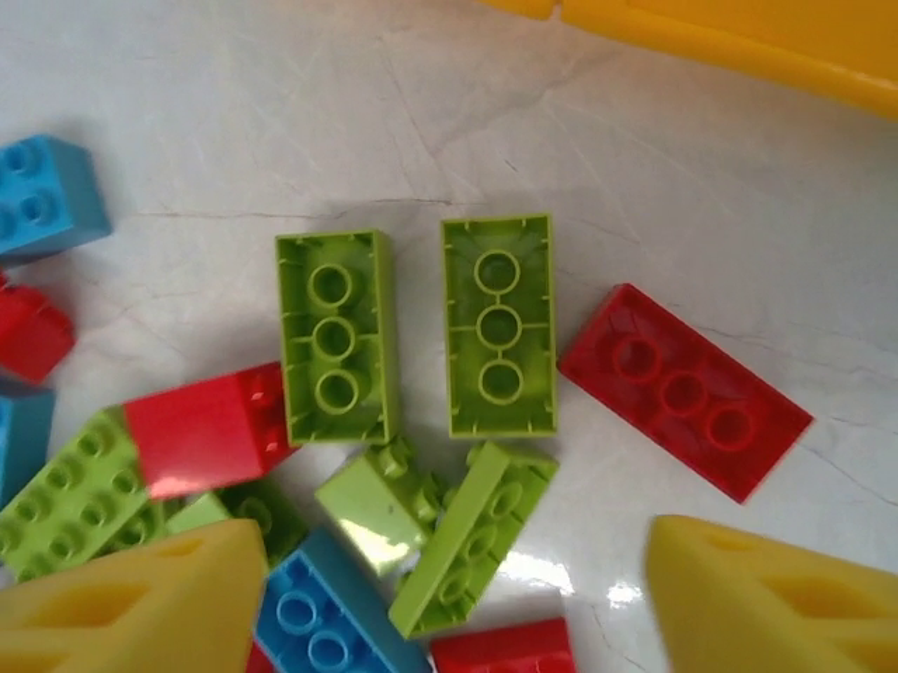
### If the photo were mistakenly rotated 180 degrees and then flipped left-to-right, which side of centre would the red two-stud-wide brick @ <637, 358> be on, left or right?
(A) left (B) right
(B) right

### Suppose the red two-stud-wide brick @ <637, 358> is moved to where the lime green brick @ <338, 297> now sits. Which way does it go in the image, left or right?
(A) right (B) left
(B) left

